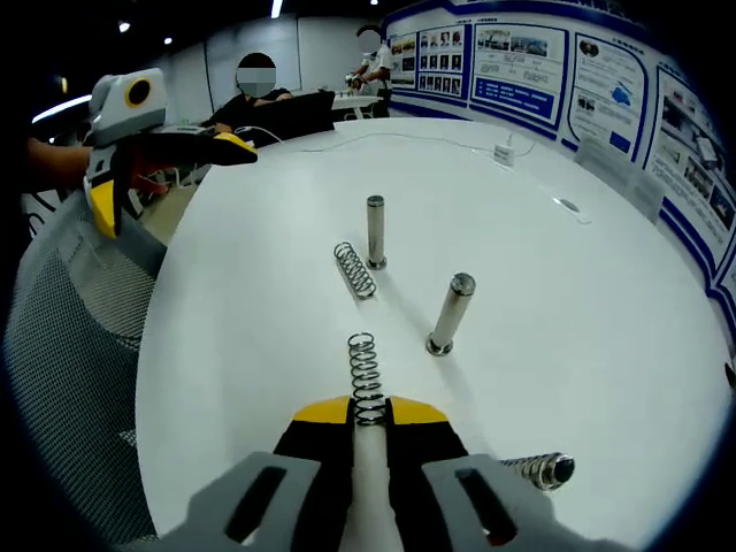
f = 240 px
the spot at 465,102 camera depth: 2124 mm
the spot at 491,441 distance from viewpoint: 101 mm
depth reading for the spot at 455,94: 2175 mm
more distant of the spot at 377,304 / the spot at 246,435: The spot at 377,304
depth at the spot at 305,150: 438 mm
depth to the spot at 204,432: 100 mm
